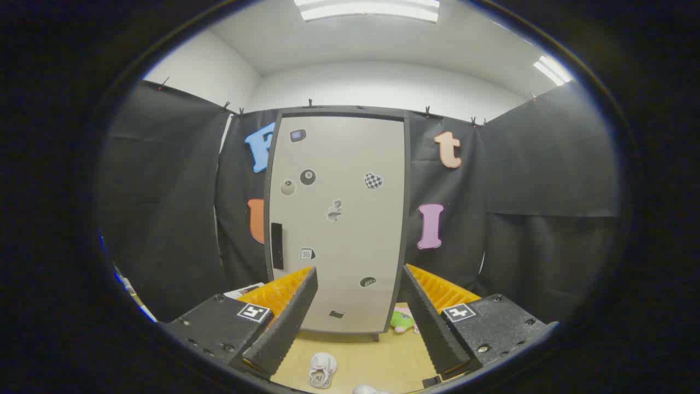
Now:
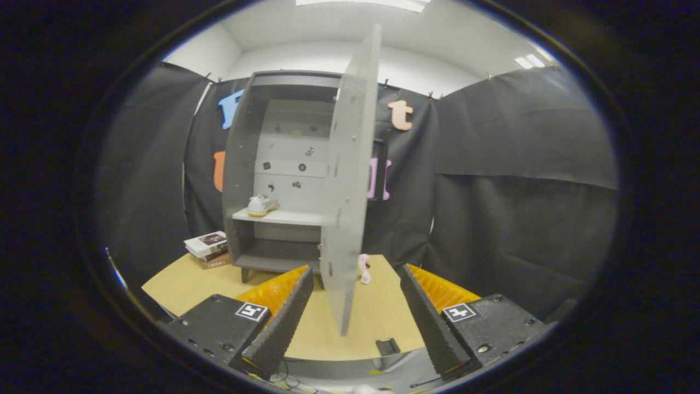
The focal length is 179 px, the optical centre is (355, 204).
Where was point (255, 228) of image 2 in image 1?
hidden
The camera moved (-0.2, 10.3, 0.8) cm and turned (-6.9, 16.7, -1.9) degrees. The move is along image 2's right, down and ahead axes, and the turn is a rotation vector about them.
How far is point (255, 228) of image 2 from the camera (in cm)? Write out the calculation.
Same point in image 1: hidden, so can't triangulate
Estimated depth: about 34.9 cm
